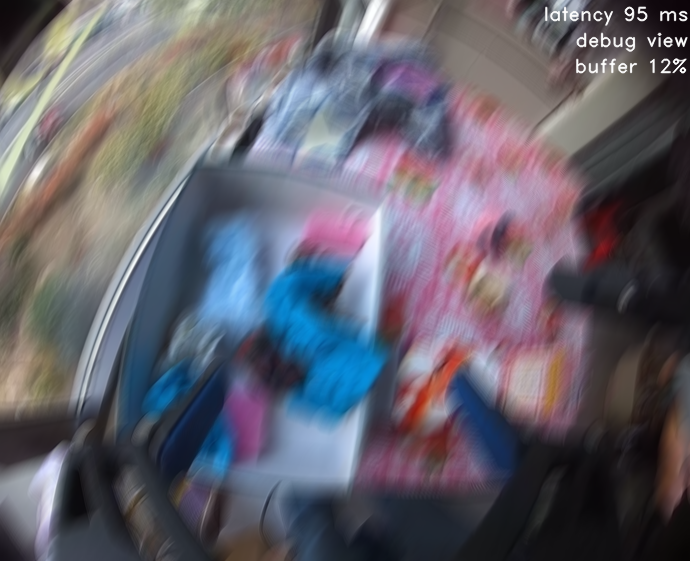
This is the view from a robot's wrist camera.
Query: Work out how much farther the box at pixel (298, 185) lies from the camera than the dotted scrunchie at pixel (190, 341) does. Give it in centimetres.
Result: 5.1
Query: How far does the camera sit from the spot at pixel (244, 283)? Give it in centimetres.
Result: 25.6
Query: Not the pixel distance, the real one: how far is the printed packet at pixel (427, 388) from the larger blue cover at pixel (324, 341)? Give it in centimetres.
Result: 12.3
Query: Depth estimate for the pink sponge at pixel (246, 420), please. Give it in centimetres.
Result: 22.5
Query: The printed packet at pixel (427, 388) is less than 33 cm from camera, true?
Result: Yes
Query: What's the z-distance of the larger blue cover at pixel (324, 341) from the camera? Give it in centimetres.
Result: 21.5
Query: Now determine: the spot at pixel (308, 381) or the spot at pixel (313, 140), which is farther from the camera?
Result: spot at pixel (313, 140)
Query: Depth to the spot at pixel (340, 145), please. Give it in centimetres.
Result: 36.9
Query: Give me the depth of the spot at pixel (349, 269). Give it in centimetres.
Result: 32.8
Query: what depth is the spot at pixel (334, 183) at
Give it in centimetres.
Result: 25.3
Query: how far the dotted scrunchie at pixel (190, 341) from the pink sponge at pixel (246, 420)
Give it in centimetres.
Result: 9.3
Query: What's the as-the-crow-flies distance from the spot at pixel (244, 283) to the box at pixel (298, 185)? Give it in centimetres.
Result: 11.7
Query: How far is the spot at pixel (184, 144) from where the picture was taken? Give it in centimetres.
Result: 80.8
